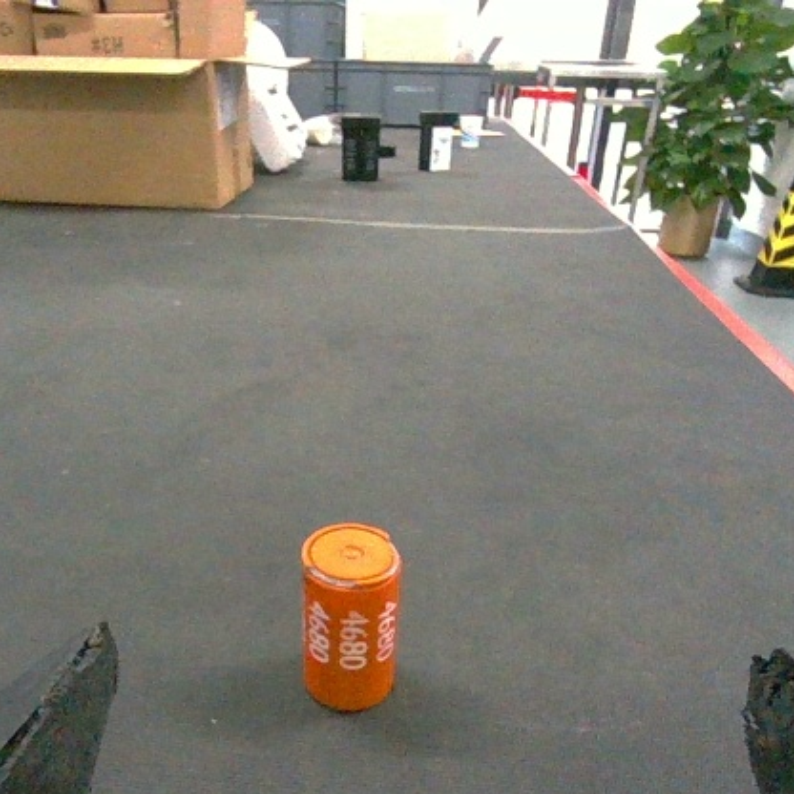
How far apart are the fingertips and the orange cap? Report lengths in centimeters. Number only. 24
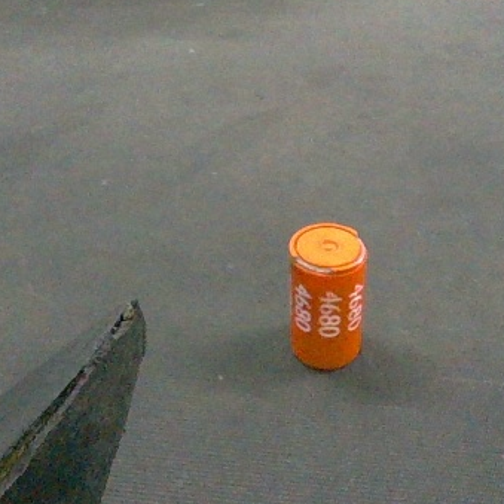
How far apart are the fingertips and the orange cap? Report lengths in centimeters. Number only. 24
